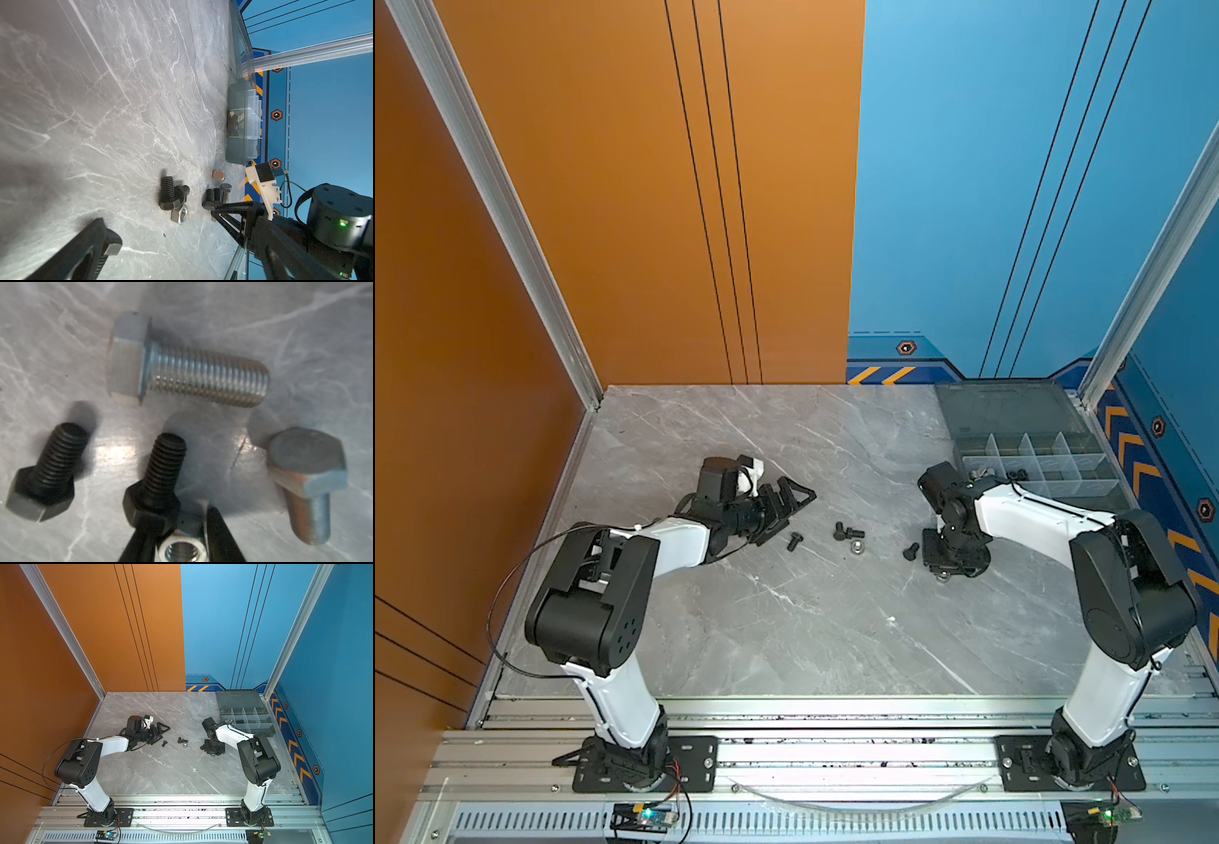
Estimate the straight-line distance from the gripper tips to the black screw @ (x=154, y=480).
It's 3.4 cm.
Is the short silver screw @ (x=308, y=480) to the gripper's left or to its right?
Right.
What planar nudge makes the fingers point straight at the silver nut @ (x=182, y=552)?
Needs 0.1 cm right and 1.2 cm down to point at the silver nut @ (x=182, y=552).
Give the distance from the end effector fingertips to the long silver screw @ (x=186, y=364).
approx 7.4 cm
